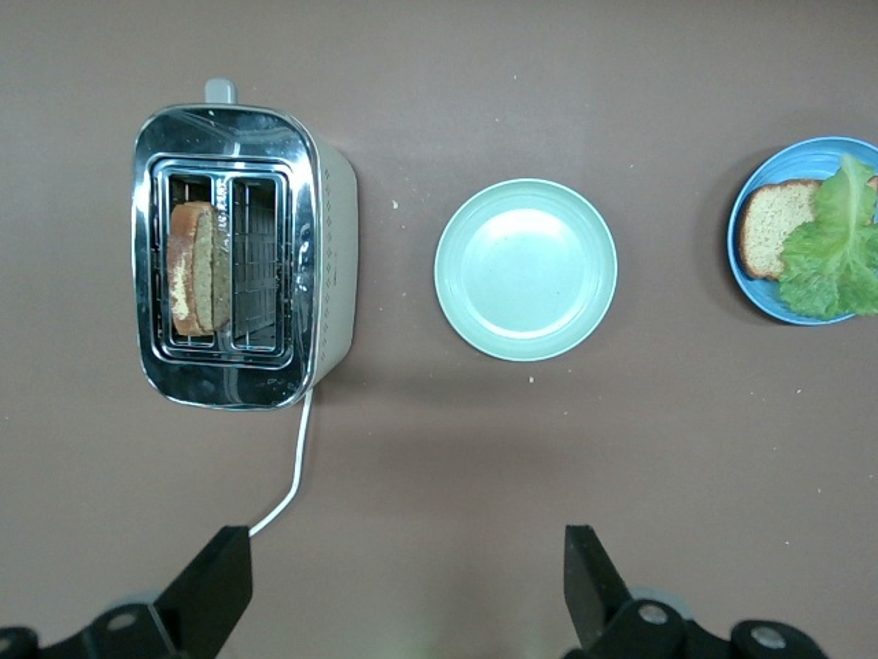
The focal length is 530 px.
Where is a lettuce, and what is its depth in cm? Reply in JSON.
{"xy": [830, 253], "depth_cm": 54.9}
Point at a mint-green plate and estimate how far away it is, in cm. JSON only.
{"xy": [526, 254], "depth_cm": 59.4}
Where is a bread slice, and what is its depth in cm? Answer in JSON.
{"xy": [199, 295], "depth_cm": 40.2}
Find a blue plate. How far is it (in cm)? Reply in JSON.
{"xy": [812, 158], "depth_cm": 56.7}
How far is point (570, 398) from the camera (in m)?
0.63
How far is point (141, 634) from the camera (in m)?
0.10
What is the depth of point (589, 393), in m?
0.62
